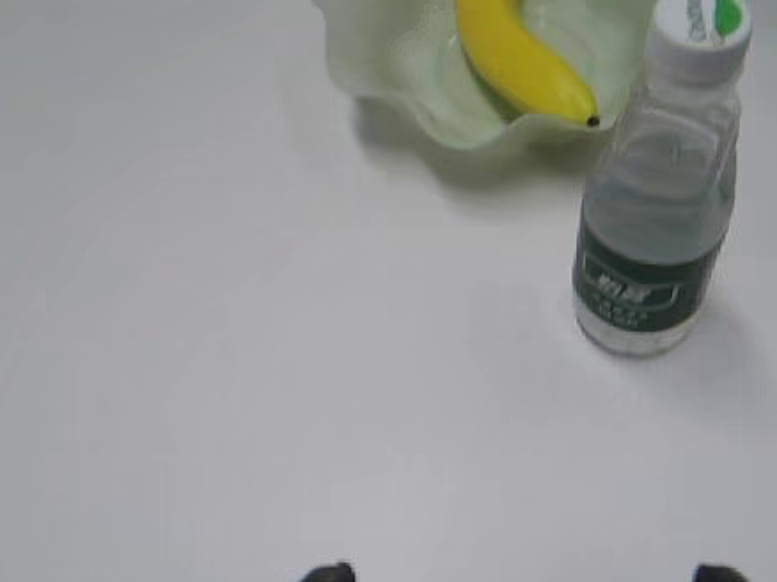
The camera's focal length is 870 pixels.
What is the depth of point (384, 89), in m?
0.438
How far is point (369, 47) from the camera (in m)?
0.465
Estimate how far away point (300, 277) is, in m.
0.426
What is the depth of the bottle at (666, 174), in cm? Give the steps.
True span ≈ 4.7 cm
Endpoints: (596, 165), (733, 184)
Span in the image = √((733 − 596)² + (184 − 165)²) = 138 px
Depth = focal length × true span ÷ span in the image = 870 × 4.7 ÷ 138 = 29.6 cm
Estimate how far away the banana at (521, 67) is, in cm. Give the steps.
True span ≈ 3.6 cm
Endpoints: (493, 90), (547, 46)
Span in the image = √((547 − 493)² + (90 − 46)²) = 70 px
Depth = focal length × true span ÷ span in the image = 870 × 3.6 ÷ 70 = 44.7 cm
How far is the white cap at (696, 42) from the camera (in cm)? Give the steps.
True span ≈ 2.8 cm
Endpoints: (646, 42), (747, 42)
Span in the image = 747 − 646 = 101 px
Depth = focal length × true span ÷ span in the image = 870 × 2.8 ÷ 101 = 24.1 cm
